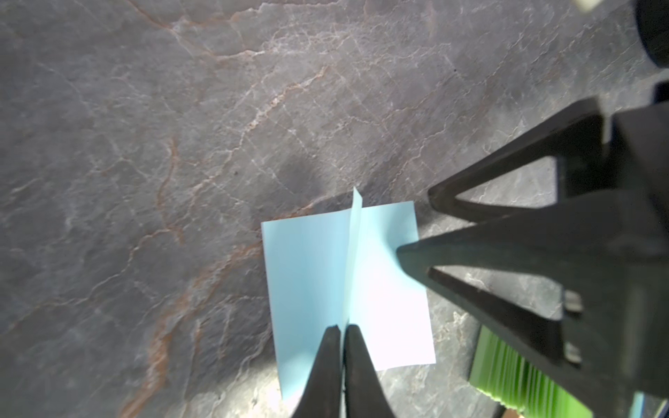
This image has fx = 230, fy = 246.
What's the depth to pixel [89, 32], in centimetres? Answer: Approx. 10.0 cm.
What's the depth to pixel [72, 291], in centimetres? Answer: Approx. 9.2 cm.
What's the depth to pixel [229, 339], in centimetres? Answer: Approx. 10.8 cm.
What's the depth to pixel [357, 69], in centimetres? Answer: Approx. 14.0 cm.
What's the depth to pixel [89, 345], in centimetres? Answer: Approx. 9.2 cm.
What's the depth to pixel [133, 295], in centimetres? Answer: Approx. 9.8 cm.
